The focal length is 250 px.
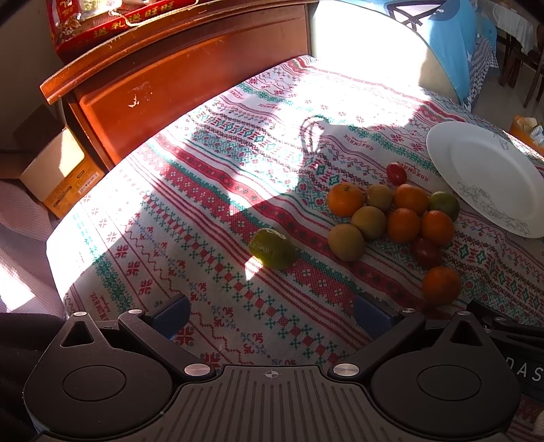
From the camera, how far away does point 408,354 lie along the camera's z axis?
0.062m

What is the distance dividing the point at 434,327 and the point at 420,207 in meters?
0.139

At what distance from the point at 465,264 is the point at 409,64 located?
36.6cm

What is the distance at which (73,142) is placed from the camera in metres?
0.305

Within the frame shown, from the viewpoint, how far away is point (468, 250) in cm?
17.7

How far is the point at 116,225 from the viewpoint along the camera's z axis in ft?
0.777

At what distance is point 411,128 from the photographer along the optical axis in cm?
28.4

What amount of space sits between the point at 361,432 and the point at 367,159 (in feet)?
0.844

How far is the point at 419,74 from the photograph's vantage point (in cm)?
32.4

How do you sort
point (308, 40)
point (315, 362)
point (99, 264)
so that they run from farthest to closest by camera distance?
1. point (308, 40)
2. point (99, 264)
3. point (315, 362)

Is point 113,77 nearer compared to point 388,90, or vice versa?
point 113,77

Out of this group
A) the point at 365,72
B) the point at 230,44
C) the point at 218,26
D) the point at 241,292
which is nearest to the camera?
the point at 241,292

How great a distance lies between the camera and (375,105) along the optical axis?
0.314m

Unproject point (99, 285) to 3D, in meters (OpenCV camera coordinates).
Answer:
(-0.164, 0.047, 0.196)

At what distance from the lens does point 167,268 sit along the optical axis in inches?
7.84

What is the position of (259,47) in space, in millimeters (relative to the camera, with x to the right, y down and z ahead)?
(-22, -319, 346)

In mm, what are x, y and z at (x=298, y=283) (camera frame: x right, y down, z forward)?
(19, 36, 188)

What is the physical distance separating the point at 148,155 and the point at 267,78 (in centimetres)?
24.2

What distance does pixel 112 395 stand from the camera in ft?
0.143

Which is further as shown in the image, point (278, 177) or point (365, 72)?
point (365, 72)

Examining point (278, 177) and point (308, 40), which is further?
point (308, 40)

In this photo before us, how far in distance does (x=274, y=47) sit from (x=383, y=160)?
30.4 cm

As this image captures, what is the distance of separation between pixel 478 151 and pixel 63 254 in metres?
0.534
